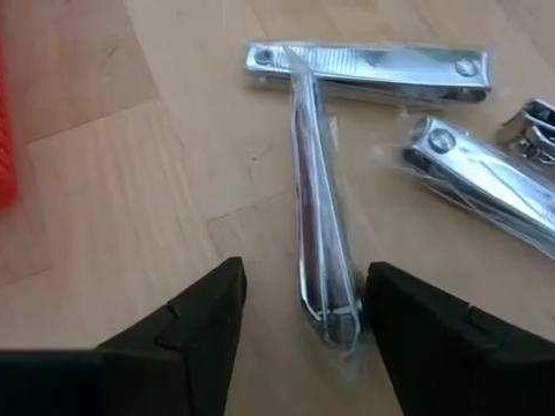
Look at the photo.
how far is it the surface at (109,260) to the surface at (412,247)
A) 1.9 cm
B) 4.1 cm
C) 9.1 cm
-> C
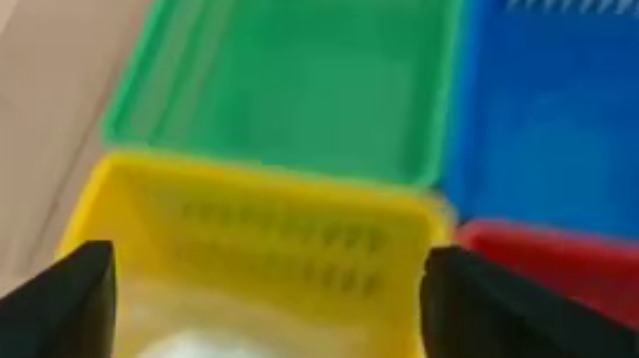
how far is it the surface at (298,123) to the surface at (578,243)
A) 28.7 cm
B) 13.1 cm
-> B
